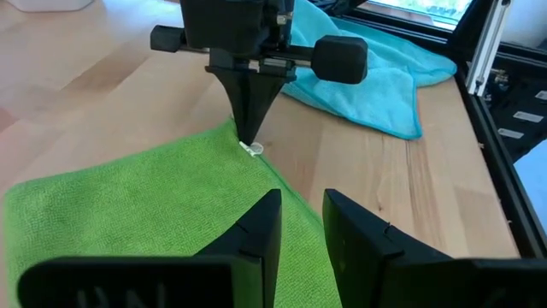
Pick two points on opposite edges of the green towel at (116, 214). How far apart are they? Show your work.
Physical size: about 23.6 cm
Endpoints: (5, 214), (315, 214)
Size in pixels = 315 - 5 = 310 px
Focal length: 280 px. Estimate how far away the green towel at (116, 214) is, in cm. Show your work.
Depth = focal length * physical size / size in pixels = 280 * 23.6 / 310 = 21.3 cm
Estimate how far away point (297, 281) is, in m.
0.196
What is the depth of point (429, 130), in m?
0.337
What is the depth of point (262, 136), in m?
0.292
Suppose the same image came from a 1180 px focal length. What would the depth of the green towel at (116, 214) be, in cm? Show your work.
Depth = focal length * physical size / size in pixels = 1180 * 23.6 / 310 = 89.8 cm
